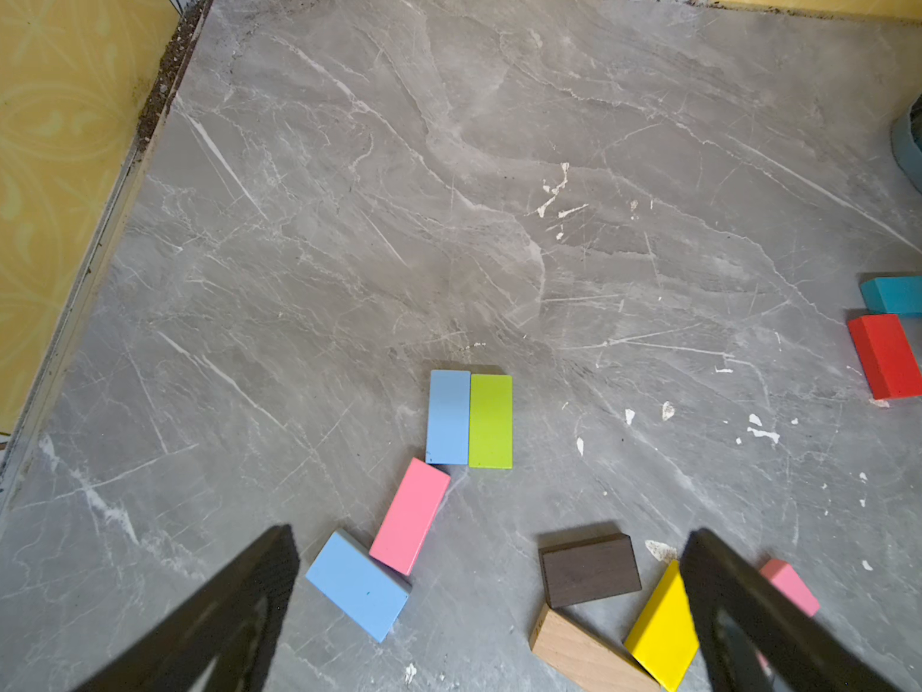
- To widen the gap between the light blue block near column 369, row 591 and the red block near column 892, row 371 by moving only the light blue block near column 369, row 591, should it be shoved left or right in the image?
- left
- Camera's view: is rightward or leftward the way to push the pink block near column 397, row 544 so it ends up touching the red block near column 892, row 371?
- rightward
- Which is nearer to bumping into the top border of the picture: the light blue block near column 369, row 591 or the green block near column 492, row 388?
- the green block
